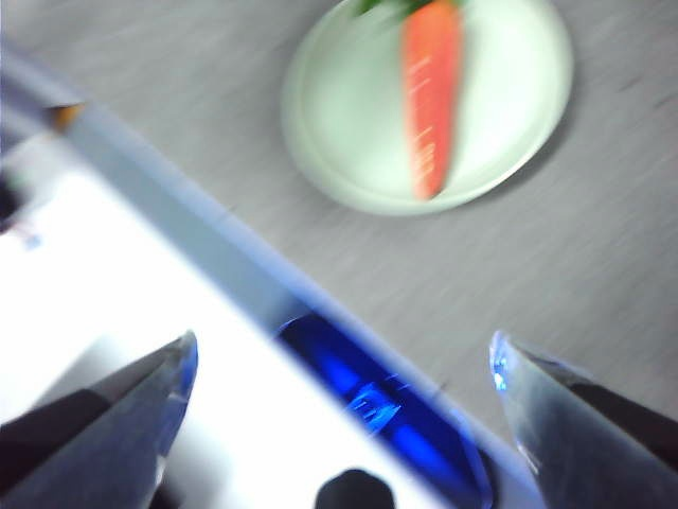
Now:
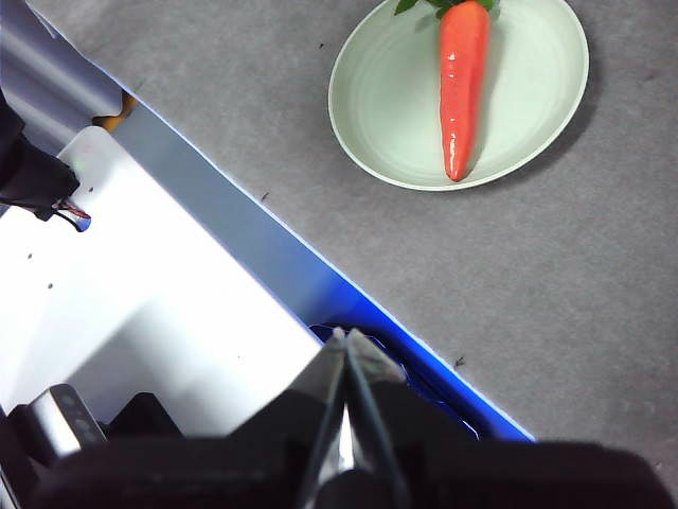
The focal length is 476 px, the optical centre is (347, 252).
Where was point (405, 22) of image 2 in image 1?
[366, 24]
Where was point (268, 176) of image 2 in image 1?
[229, 192]
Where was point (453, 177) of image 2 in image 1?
[428, 195]
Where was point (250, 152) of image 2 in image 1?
[208, 165]
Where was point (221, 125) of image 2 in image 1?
[175, 136]
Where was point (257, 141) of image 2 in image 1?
[216, 153]
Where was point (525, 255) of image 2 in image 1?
[509, 273]
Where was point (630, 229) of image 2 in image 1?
[617, 244]
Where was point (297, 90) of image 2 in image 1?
[256, 96]
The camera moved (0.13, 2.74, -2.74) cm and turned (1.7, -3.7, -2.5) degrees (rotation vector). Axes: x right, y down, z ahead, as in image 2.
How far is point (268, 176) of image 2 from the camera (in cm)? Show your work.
In image 1: (229, 192)
Lens distortion: small
Corrected for the turn = (229, 192) rotated by (-1.7, 3.7, 2.5) degrees = (264, 203)
Shift in y = 203 - 176 = 27 px
Pixels from centre = 203 - 252 = -49 px
Depth = (focal length * move down - pixels from centre * move ahead) / shift = (476 * 2.74 - (-49) * (-2.74)) / 27 = (1304.24 - 134.26) / 27 = 1169.98 / 27 = 43.3 cm
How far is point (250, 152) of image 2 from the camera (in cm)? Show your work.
In image 1: (208, 165)
Lens distortion: small
Corrected for the turn = (208, 165) rotated by (-1.7, 3.7, 2.5) degrees = (245, 176)
Shift in y = 176 - 152 = 24 px
Pixels from centre = 176 - 252 = -76 px
Depth = (focal length * move down - pixels from centre * move ahead) / shift = (476 * 2.74 - (-76) * (-2.74)) / 24 = (1304.24 - 208.24) / 24 = 1096 / 24 = 45.7 cm
